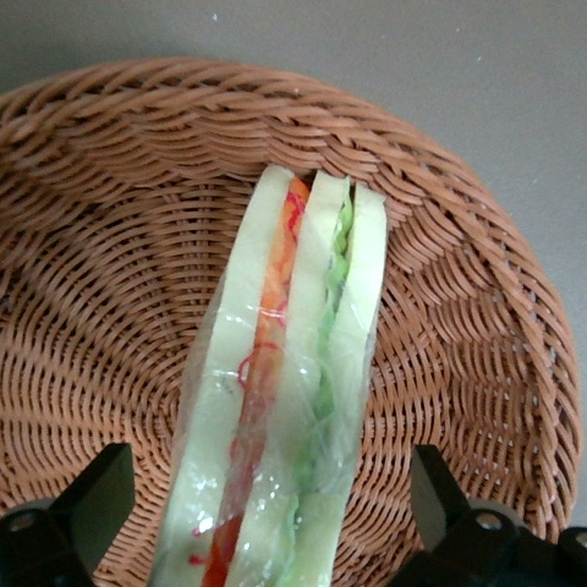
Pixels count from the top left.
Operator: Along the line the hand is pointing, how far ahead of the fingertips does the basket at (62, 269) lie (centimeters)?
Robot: 5.2 cm or so.
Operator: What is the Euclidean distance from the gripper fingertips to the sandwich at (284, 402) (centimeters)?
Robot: I'd put it at 4.0 cm.
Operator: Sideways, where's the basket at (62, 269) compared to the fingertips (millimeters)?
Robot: Roughly 95 mm left.
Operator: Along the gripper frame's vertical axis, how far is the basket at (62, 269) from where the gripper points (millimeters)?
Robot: Move the gripper 58 mm up.
